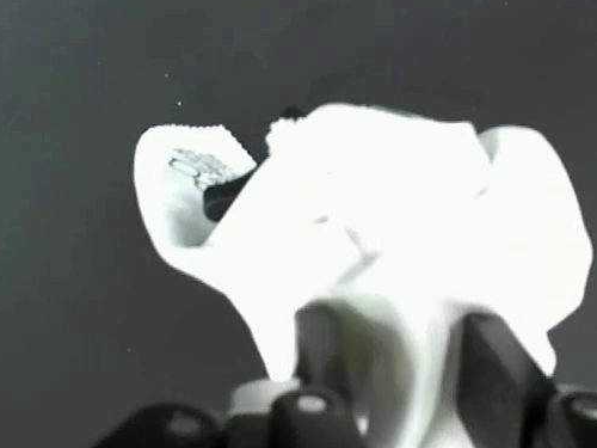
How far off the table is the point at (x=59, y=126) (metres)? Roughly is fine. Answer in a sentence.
Its height is 0.00 m.

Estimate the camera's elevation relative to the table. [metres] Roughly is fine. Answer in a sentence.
The camera is at 0.40 m.

